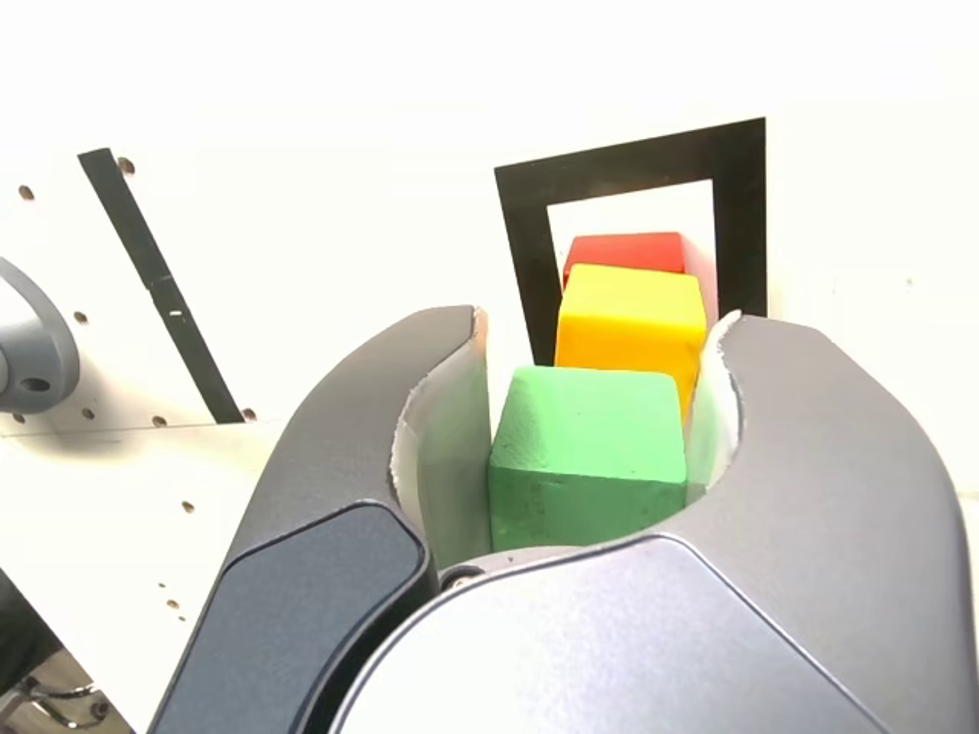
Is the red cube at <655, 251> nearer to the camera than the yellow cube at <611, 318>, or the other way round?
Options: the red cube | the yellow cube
the yellow cube
